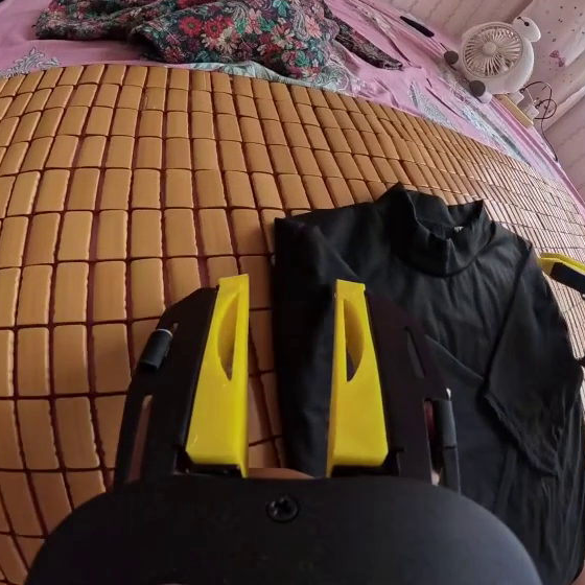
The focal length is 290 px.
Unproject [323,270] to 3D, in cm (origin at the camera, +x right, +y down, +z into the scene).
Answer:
(2.0, -1.4, 18.8)

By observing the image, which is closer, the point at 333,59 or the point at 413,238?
the point at 413,238

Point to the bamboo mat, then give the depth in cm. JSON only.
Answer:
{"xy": [50, 236], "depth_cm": 14.9}

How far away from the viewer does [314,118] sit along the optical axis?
28.9 centimetres

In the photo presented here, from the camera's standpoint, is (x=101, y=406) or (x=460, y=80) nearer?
(x=101, y=406)

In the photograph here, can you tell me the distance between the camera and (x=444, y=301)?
24.8cm

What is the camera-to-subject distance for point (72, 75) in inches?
7.69

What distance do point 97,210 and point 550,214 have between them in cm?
78.1

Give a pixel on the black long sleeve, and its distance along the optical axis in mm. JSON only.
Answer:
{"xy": [458, 330], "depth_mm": 242}

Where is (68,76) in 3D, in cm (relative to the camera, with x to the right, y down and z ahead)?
(-23.0, -21.4, 19.3)

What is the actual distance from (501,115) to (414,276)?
86.9 centimetres

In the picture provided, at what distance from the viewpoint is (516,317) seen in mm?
285

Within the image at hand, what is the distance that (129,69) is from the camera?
0.223 metres

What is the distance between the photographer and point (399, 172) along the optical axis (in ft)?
0.987

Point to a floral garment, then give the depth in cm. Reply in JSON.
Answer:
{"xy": [207, 22], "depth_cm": 22.7}

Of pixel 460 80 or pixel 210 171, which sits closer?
pixel 210 171

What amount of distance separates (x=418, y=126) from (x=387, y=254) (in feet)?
0.913

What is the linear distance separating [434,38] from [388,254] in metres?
1.200

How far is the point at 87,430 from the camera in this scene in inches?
4.84

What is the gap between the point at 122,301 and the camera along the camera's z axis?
0.512 feet
